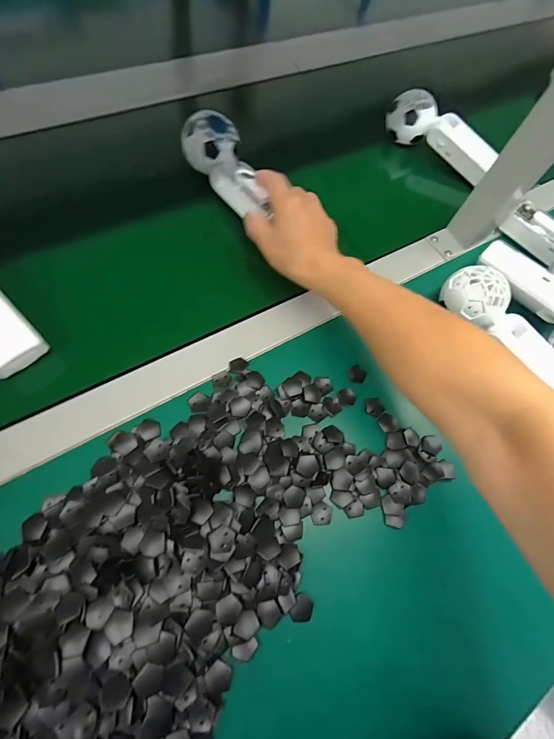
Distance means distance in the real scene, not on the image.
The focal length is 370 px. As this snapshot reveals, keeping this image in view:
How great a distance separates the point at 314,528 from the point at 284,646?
83 mm

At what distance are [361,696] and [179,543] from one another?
0.558 feet

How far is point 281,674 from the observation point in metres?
0.260

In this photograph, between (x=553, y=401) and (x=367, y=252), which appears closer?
(x=553, y=401)

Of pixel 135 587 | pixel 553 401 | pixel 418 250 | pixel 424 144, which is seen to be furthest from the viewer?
pixel 424 144

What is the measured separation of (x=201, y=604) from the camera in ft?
0.860

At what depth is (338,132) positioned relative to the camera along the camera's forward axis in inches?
30.46

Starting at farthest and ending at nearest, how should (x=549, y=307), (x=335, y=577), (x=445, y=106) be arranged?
(x=445, y=106) > (x=549, y=307) > (x=335, y=577)

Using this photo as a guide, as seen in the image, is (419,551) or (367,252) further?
(367,252)

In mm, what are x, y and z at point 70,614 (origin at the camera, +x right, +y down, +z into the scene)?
(-137, 162, 243)

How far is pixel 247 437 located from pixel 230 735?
0.651 feet

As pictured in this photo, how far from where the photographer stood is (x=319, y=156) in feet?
2.643

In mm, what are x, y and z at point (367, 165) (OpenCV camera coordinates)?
(138, -311, 557)

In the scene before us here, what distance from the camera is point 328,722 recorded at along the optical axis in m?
0.253

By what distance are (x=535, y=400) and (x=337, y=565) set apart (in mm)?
191

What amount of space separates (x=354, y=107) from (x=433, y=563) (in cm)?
81.6

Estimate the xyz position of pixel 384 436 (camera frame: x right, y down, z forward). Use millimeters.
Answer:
(100, 62, 341)

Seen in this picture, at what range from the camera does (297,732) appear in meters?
0.248

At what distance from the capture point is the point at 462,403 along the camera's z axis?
9.64 inches

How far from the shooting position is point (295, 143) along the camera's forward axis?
799 millimetres

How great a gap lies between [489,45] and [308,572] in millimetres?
878

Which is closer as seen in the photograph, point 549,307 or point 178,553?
point 178,553

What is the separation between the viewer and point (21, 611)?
242 mm
